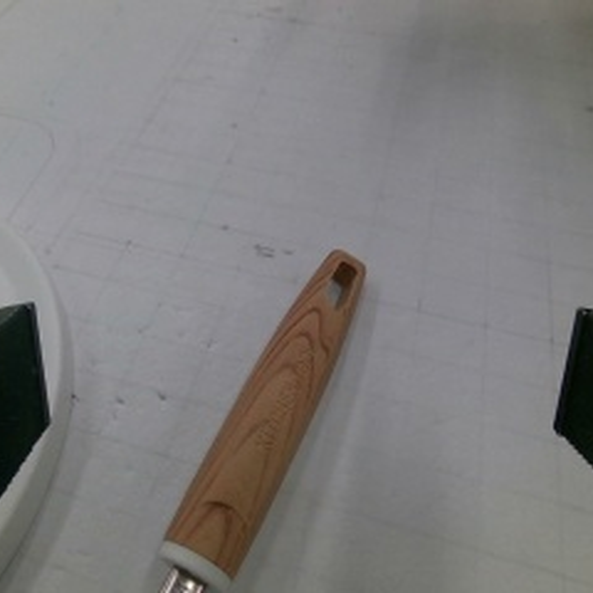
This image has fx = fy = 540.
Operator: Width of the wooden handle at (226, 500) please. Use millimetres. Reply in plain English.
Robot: Width-wise, the wooden handle at (226, 500) comes in at 22 mm.
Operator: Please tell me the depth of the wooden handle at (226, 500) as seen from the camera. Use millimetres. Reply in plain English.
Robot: The z-distance from the camera to the wooden handle at (226, 500) is 140 mm.
